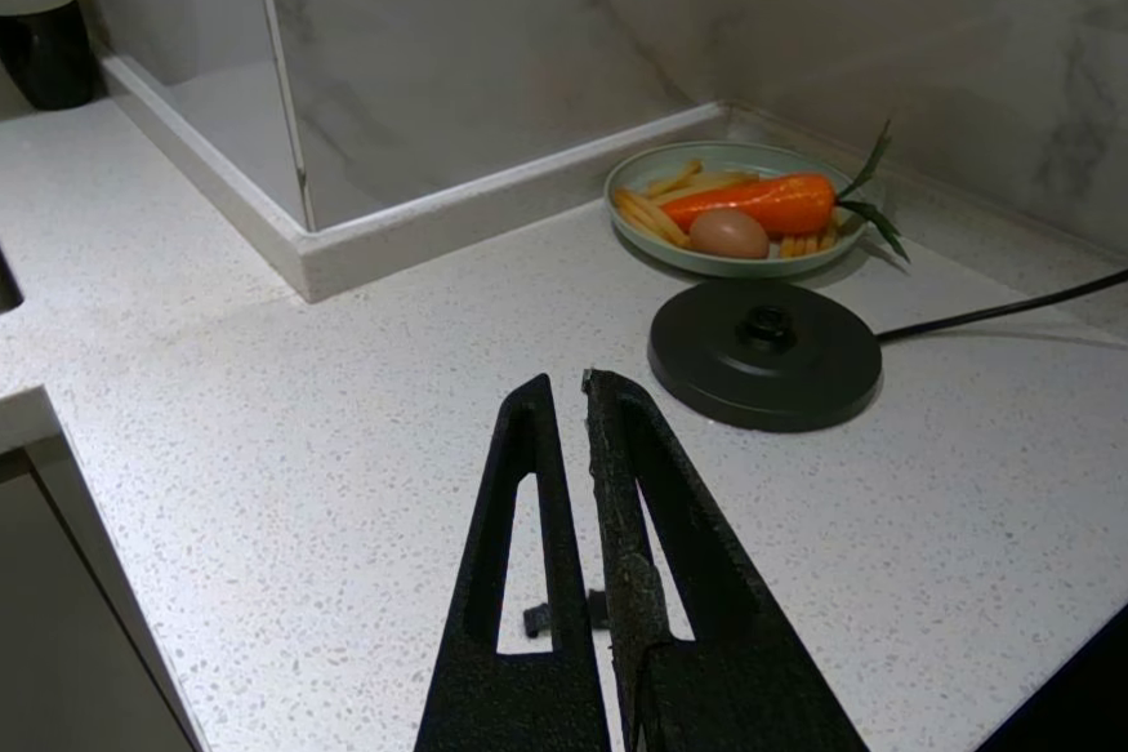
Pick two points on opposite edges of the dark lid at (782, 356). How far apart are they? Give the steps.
Actual span ~ 14.1 cm
Edge pixels: (649, 356), (879, 356)
Span in pixels = 879 - 649 = 230 px
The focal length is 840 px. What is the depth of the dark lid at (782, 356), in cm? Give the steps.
Distance from the camera = focal length * actual span / span in pixels = 840 * 14.1 / 230 = 51.5 cm
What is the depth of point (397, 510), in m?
0.440
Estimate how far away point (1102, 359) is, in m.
0.526
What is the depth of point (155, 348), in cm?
55.3
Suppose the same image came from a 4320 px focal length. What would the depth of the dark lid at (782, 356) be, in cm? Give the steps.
Distance from the camera = focal length * actual span / span in pixels = 4320 * 14.1 / 230 = 264.8 cm
